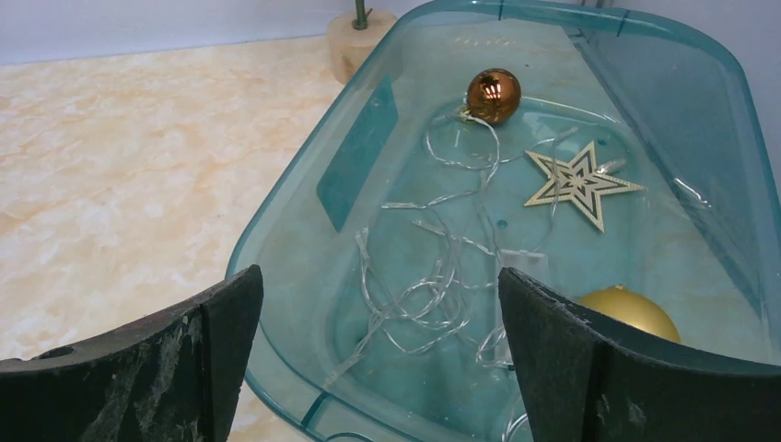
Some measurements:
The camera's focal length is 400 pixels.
Please determine the vector pointing from the gripper's fingertips to the gold star, with components in centimeters along the camera axes (x right, y down, z forward).
(16.0, -5.2, 17.0)
Taking the point where the gripper's fingers meet when closed as the origin, give the x, y, z location of the gold bauble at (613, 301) in centimeters along the camera axes, x right, y down, z forward.
(12.4, 2.2, 6.4)
